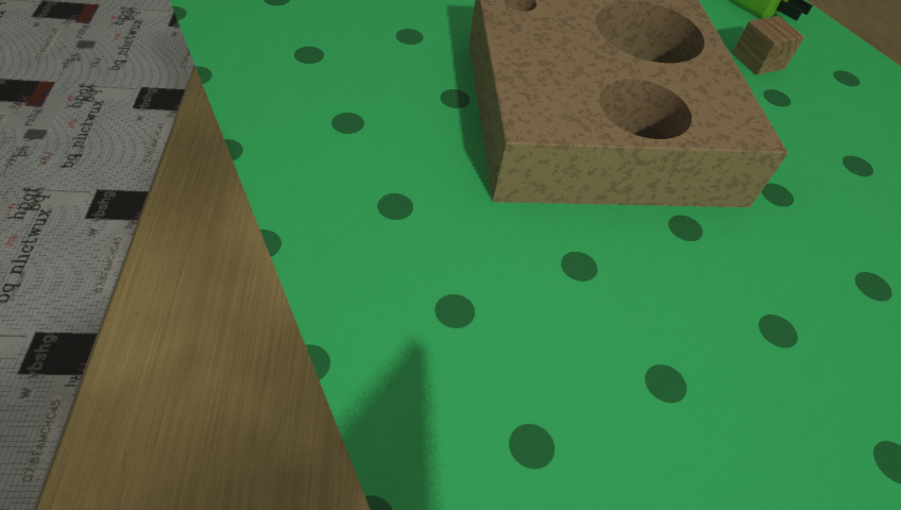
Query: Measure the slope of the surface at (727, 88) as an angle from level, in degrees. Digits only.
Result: 0
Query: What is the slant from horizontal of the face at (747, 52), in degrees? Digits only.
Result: 90
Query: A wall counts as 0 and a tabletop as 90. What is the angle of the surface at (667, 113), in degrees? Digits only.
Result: 0
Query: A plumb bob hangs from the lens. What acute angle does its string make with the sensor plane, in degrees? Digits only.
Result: 51
